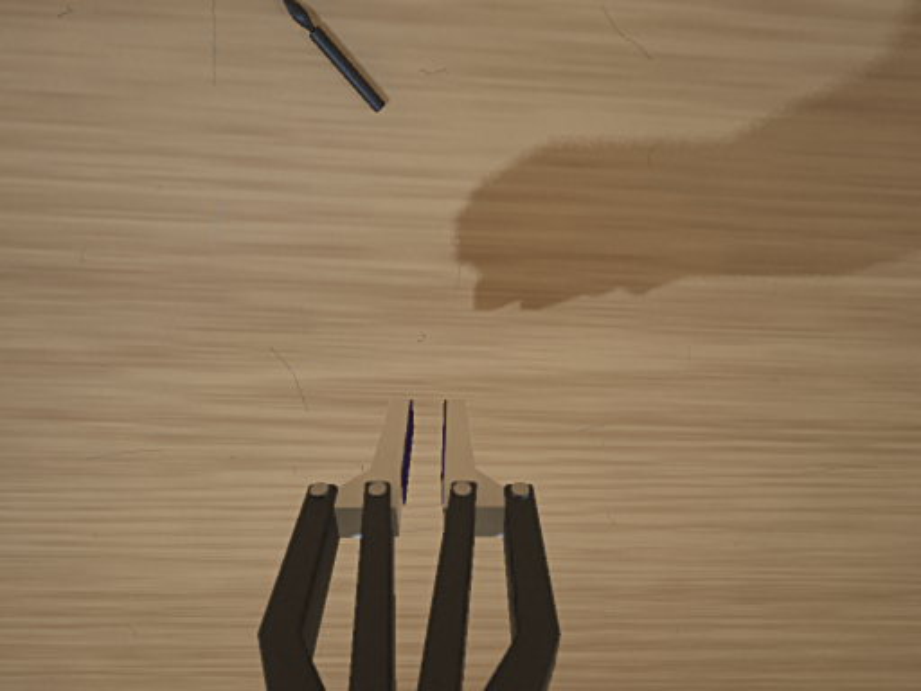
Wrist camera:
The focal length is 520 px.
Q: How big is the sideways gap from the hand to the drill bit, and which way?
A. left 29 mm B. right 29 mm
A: A
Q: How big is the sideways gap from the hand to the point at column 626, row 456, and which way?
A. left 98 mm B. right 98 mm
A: B
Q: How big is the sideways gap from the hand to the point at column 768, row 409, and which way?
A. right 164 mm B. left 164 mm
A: A
